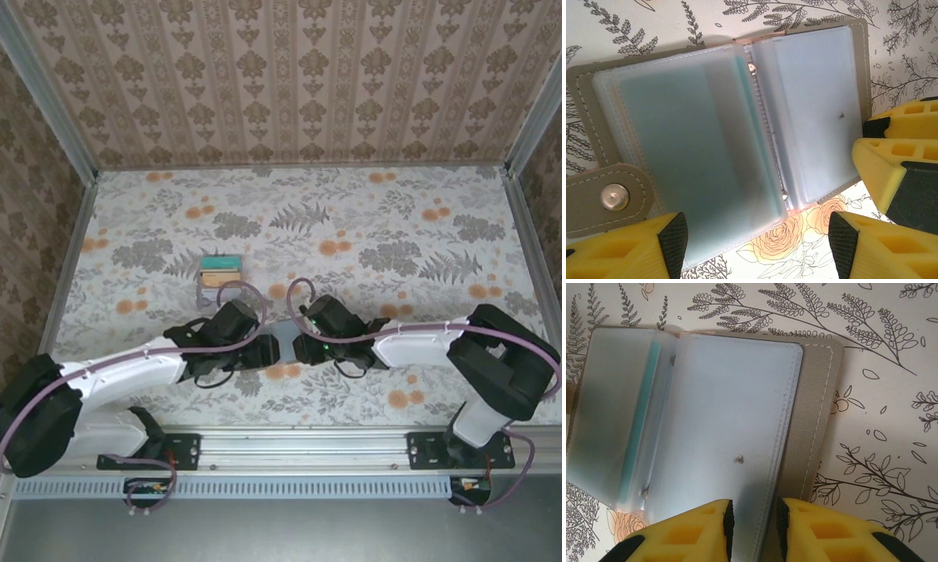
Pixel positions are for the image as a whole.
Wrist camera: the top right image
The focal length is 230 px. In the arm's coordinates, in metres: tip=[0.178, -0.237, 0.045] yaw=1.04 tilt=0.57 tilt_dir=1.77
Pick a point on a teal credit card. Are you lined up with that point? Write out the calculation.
Teal credit card: pixel (681, 145)
Going straight down, the gripper lands at: (740, 206)
Offset right in the picture ≈ -0.027 m
Offset up in the picture ≈ 0.032 m
Picture right, in the arm's axes = (cos(yaw), sin(yaw)) = (cos(1.04), sin(1.04)) = (0.506, 0.862)
Picture up, in the arm's axes = (-sin(yaw), cos(yaw)) = (-0.862, 0.506)
Move = offset right × picture right + offset up × picture up = -0.027 × (0.506, 0.862) + 0.032 × (-0.862, 0.506) = (-0.041, -0.007) m
Goal = tip + move = (0.178, -0.237) + (-0.041, -0.007) = (0.137, -0.244) m
Distance to move = √((-0.041)² + (-0.007)²) = 0.042 m
Lined up (within 0.02 m)? 0.042 ≥ 0.02, so no
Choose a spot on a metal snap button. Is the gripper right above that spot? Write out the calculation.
Metal snap button: pixel (607, 197)
Going straight down, the gripper lands at: (740, 206)
Offset right in the picture ≈ -0.055 m
Offset up in the picture ≈ 0.014 m
Picture right, in the arm's axes = (cos(yaw), sin(yaw)) = (cos(1.04), sin(1.04)) = (0.506, 0.862)
Picture up, in the arm's axes = (-sin(yaw), cos(yaw)) = (-0.862, 0.506)
Move = offset right × picture right + offset up × picture up = -0.055 × (0.506, 0.862) + 0.014 × (-0.862, 0.506) = (-0.040, -0.040) m
Goal = tip + move = (0.178, -0.237) + (-0.040, -0.040) = (0.138, -0.277) m
Distance to move = √((-0.040)² + (-0.040)²) = 0.057 m
Lined up (within 0.02 m)? 0.057 ≥ 0.02, so no
